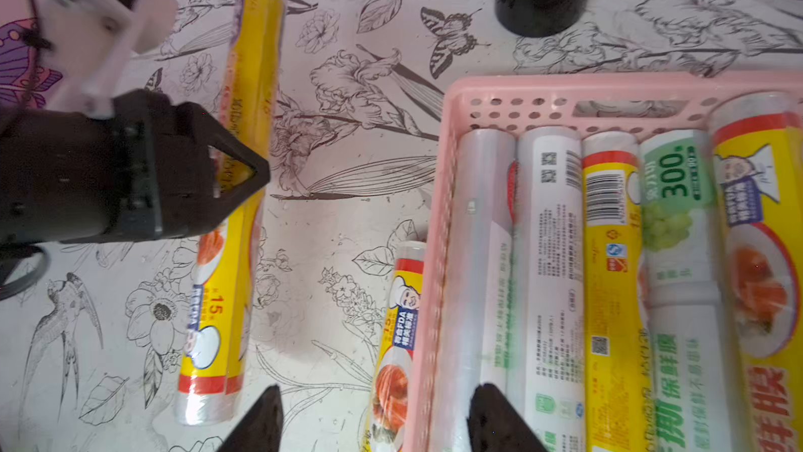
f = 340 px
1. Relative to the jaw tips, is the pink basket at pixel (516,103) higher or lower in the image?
higher
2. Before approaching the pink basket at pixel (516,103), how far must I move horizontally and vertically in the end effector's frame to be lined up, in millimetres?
102 to the right; 42 up
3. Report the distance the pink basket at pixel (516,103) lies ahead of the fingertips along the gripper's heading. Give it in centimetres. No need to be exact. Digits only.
20
